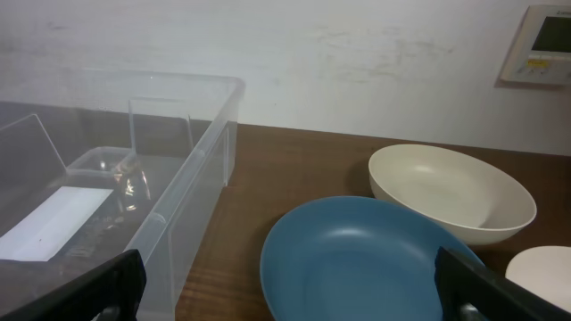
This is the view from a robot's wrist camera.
How far forward until the jaws are level with the white dish at (538, 271)?
Options: 72 mm | 143 mm | 101 mm
143 mm
How far forward until the jaws are level with the blue bowl at (351, 246)?
Options: 188 mm | 114 mm
188 mm
How far forward until the jaws are level with the white bowl at (429, 178)?
Options: 344 mm | 532 mm
344 mm
